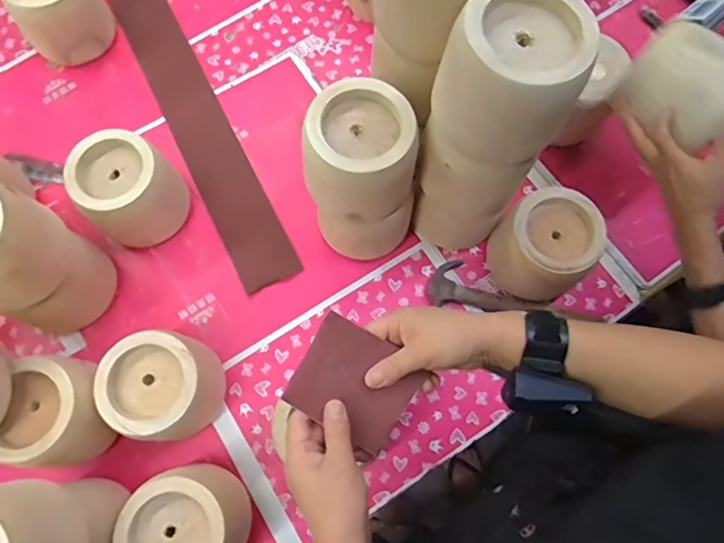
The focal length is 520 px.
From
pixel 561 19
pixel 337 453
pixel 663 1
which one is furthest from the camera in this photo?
pixel 663 1

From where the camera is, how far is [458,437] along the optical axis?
28.82 inches

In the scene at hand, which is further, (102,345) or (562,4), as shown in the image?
(102,345)

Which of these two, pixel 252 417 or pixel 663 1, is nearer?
pixel 252 417

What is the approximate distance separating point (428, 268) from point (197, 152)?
41.9cm

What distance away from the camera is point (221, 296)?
2.579 ft

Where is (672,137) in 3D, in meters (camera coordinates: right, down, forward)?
(0.377, -0.163, 0.631)

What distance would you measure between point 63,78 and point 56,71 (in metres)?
0.019

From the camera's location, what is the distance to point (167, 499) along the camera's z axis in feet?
1.984

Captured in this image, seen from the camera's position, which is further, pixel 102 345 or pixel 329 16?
pixel 329 16

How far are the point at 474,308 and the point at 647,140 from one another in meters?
0.317

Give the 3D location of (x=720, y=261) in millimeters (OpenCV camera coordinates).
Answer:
(426, -11, 617)

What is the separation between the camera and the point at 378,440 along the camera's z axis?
1.538 ft

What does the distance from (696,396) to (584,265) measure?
27.9 cm

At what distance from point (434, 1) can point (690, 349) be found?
39.4cm

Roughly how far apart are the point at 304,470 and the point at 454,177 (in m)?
0.358

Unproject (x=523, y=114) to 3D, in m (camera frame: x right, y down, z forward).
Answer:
(0.151, -0.147, 0.485)

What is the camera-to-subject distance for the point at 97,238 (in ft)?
2.661

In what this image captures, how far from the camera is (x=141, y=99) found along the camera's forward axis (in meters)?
0.913

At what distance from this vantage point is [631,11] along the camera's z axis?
961mm

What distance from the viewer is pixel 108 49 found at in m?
0.897

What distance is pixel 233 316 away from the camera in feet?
2.551

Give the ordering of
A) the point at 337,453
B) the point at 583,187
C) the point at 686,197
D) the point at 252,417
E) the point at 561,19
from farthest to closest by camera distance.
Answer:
the point at 583,187, the point at 252,417, the point at 686,197, the point at 561,19, the point at 337,453
